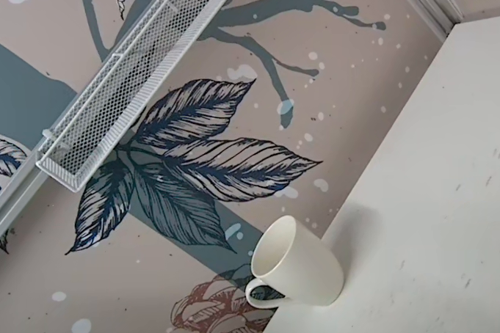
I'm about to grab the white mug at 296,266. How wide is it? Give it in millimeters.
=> around 108mm
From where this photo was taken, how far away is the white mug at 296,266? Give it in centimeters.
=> around 59.0cm
